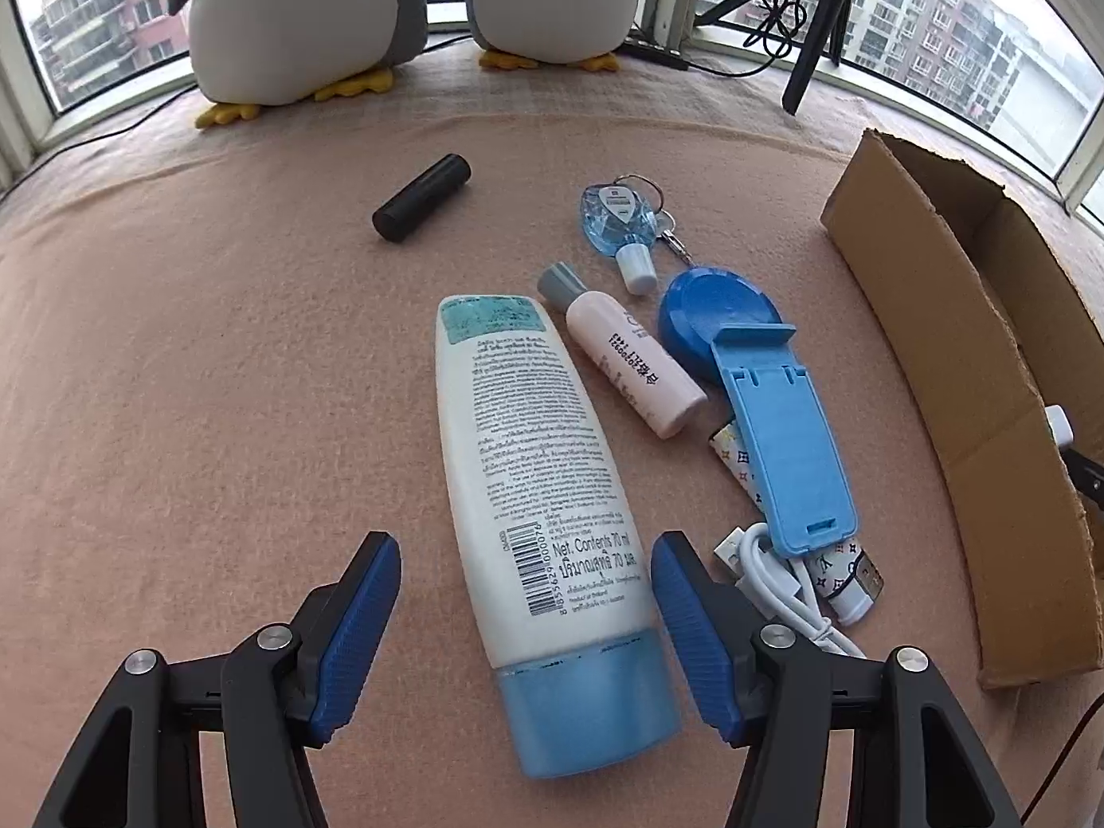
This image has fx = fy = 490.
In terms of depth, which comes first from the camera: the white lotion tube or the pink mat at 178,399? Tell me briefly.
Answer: The white lotion tube.
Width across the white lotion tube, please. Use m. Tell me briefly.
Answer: Roughly 0.043 meters.
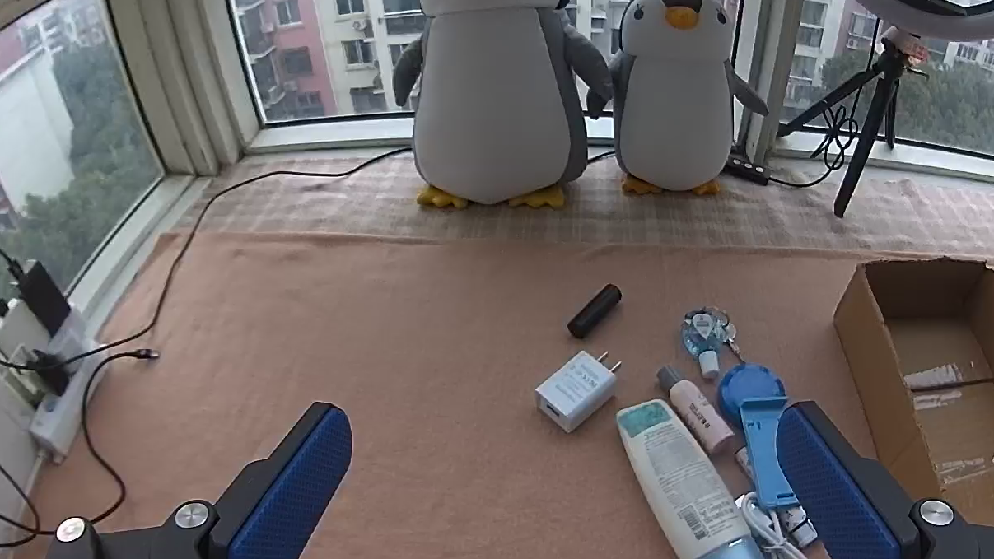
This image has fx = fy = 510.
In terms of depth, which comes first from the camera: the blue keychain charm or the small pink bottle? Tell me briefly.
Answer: The small pink bottle.
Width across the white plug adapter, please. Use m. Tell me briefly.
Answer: Roughly 0.051 meters.
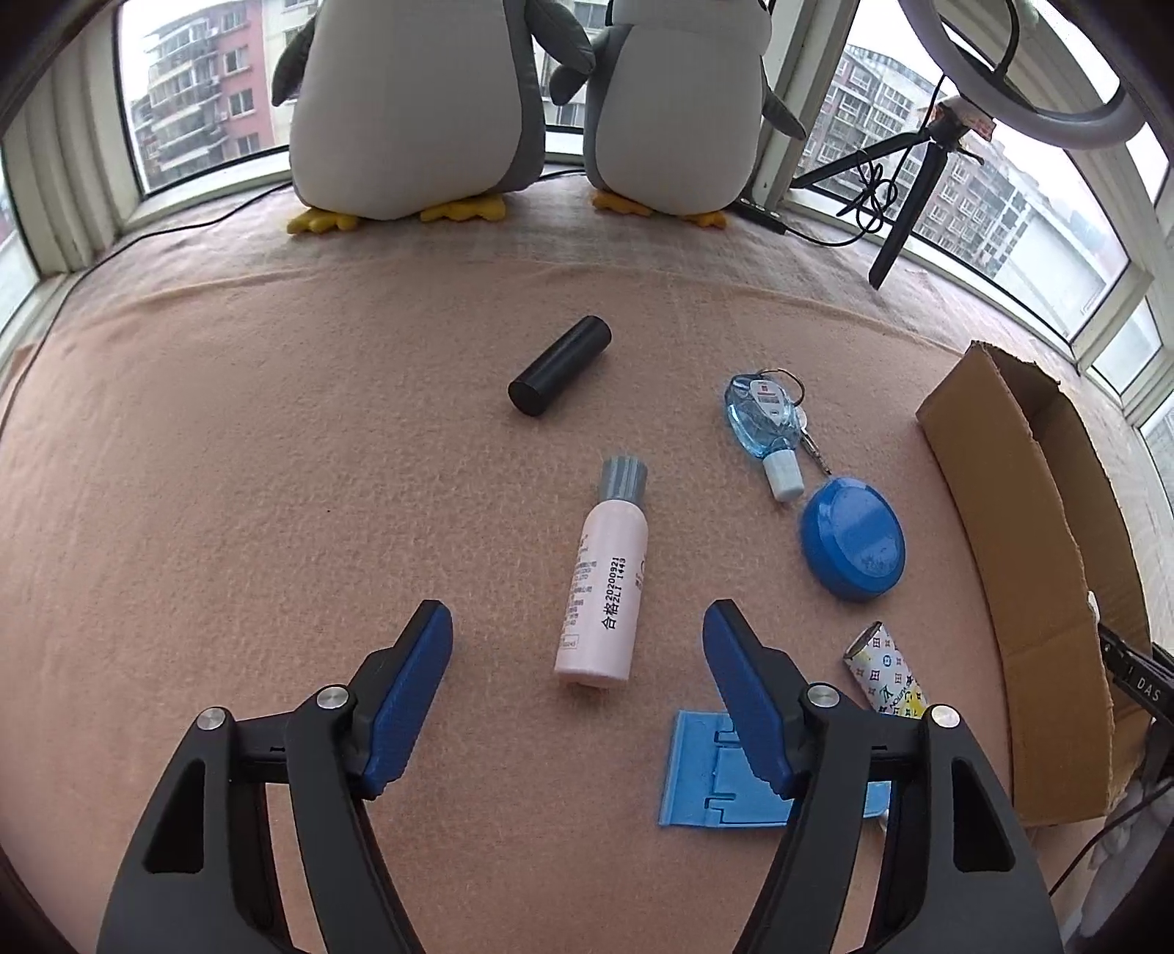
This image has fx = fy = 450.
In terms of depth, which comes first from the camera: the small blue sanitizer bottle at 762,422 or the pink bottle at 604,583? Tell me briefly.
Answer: The pink bottle.
